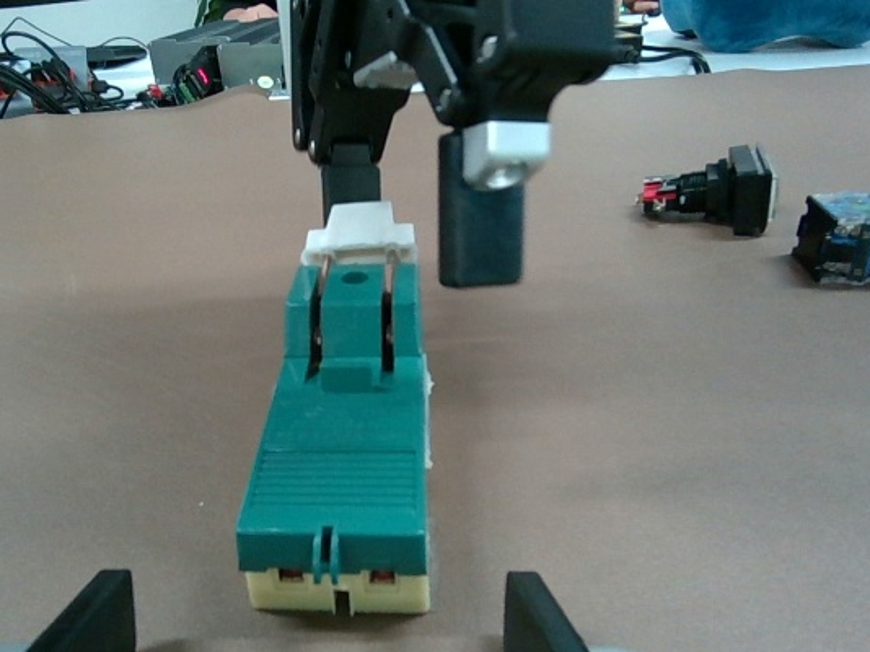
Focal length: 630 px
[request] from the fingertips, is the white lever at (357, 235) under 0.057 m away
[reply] no
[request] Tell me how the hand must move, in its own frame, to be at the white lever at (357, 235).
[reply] 0.010 m right; 0.103 m up; 0.059 m forward
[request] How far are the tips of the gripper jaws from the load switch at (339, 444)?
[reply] about 0.044 m
